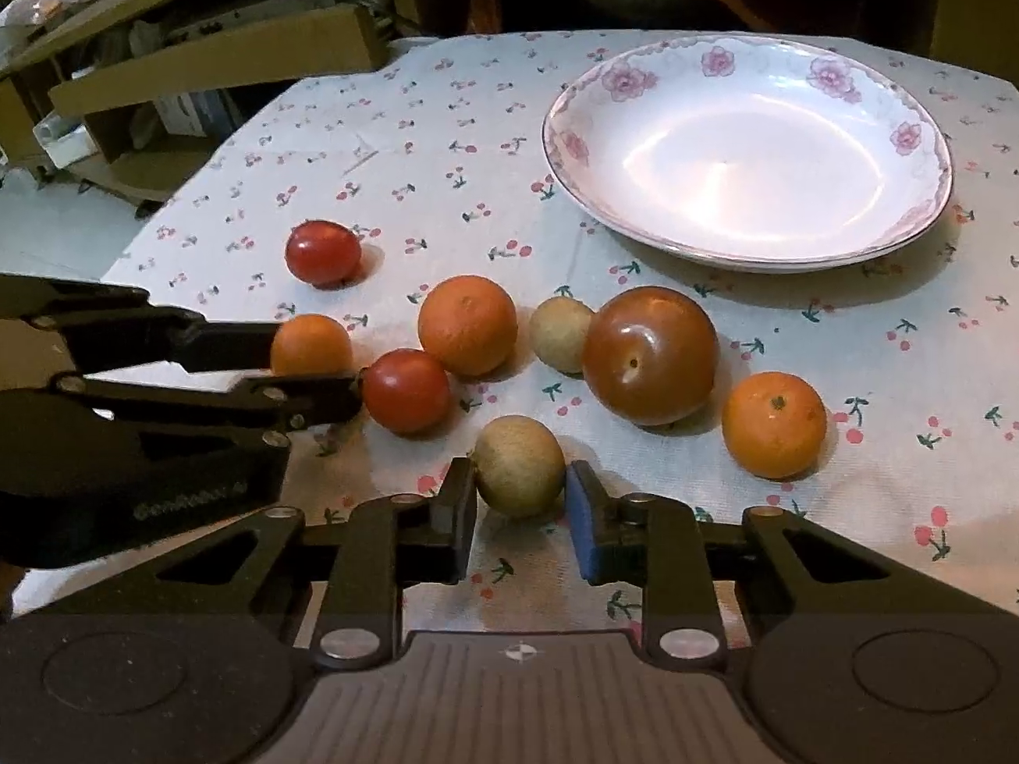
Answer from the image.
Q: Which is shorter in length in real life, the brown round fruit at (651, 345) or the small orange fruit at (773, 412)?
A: The small orange fruit
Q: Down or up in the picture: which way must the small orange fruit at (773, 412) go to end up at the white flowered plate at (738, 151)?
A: Up
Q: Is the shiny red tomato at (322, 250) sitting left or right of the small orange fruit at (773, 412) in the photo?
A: Left
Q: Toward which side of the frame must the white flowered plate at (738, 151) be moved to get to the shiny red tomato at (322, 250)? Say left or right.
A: Left
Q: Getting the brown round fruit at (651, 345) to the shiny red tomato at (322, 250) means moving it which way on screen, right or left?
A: Left
